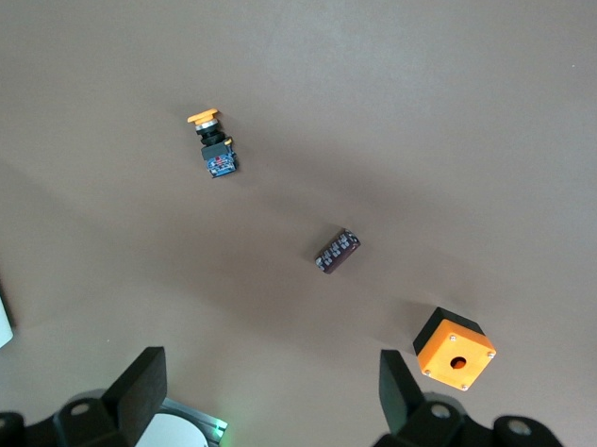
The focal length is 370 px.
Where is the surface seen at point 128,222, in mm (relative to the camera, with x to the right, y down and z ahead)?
(-246, -2, 528)

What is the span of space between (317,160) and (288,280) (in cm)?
18.3

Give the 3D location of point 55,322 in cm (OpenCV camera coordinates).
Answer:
(-40.4, 16.5, 60.1)

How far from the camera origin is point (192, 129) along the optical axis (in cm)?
47.5

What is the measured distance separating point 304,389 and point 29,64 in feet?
2.012

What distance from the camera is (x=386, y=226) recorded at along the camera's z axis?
0.501m

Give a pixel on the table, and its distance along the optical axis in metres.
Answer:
(270, 385), 0.613 metres

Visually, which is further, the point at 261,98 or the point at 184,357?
the point at 184,357

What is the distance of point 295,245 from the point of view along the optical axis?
0.521m

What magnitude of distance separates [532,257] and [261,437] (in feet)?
1.777

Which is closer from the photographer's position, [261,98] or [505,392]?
[261,98]

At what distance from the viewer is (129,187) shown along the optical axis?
50.9 centimetres

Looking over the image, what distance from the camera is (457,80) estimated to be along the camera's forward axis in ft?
1.419

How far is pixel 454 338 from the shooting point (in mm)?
481

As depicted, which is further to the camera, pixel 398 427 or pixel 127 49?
pixel 127 49

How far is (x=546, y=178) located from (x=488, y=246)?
112mm

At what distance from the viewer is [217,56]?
1.451 feet

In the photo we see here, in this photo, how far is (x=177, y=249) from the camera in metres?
0.537
